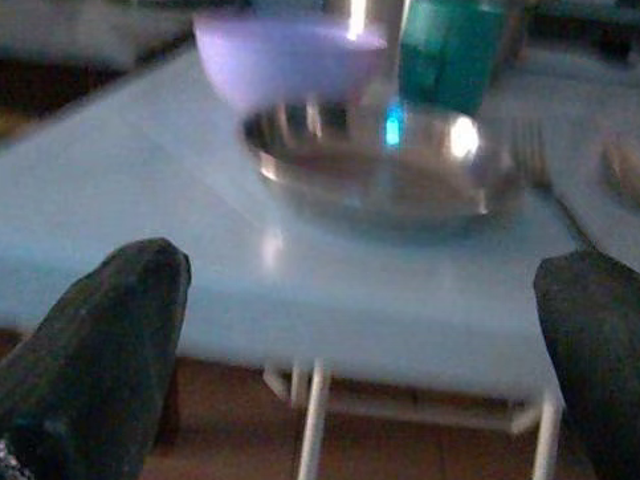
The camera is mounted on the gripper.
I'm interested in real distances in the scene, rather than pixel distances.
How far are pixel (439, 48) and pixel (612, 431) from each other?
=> The distance is about 0.375m.
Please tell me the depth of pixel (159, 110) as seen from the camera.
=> The camera is 0.385m from pixel (159, 110).
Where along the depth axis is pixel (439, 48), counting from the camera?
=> It's roughly 0.404m from the lens.
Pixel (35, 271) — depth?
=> Roughly 0.230m from the viewpoint.
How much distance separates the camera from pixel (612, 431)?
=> It's roughly 0.074m from the lens.
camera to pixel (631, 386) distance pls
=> It's about 0.070m away.
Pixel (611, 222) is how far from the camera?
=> Its depth is about 0.298m.
